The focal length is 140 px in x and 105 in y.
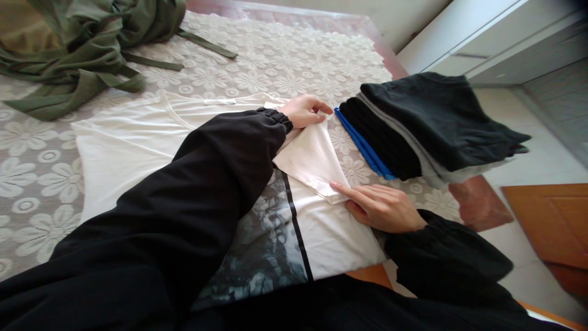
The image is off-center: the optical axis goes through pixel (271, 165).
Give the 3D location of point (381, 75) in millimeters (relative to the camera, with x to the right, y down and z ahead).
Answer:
(334, -363, 437)

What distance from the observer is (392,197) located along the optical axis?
0.222 meters

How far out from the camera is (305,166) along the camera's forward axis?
286mm

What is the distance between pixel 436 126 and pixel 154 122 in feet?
1.676

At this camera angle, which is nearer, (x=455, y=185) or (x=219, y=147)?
(x=219, y=147)

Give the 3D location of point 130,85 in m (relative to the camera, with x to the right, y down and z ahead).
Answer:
(-0.275, -0.207, 0.280)

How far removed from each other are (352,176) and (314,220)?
0.145 m

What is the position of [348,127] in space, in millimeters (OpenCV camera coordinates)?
(179, -116, 336)

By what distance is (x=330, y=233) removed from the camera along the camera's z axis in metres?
0.256

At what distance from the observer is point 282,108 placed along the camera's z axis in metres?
0.263

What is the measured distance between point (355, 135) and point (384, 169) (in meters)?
0.117

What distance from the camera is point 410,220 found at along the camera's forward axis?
0.731 ft

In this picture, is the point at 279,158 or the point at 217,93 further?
the point at 217,93

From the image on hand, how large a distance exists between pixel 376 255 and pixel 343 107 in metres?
0.398

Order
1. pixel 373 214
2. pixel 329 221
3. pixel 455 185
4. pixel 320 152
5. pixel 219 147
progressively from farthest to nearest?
1. pixel 455 185
2. pixel 320 152
3. pixel 329 221
4. pixel 373 214
5. pixel 219 147

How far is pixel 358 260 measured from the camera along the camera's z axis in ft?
0.813

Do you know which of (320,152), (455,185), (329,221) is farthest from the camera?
(455,185)

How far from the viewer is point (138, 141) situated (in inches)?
10.24

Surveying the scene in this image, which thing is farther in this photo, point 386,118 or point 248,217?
point 386,118

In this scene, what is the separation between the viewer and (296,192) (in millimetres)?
272

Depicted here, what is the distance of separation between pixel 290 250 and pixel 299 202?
10.4 centimetres

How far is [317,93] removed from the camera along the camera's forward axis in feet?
1.205

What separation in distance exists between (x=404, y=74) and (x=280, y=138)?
1.893 ft
